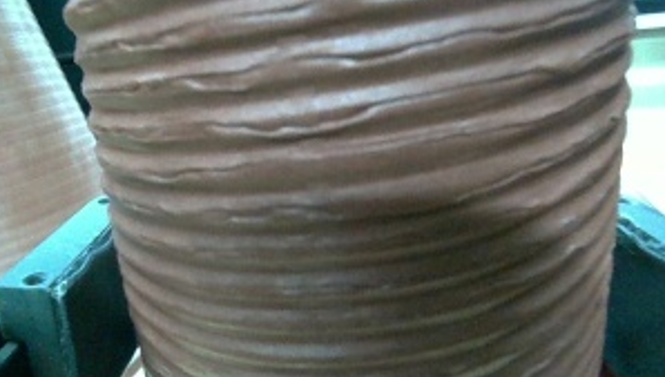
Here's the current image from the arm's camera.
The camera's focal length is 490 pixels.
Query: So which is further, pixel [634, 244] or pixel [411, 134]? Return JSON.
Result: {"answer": "pixel [634, 244]"}
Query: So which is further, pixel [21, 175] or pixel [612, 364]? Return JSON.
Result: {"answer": "pixel [21, 175]"}
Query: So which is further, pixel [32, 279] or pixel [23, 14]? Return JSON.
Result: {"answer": "pixel [23, 14]"}
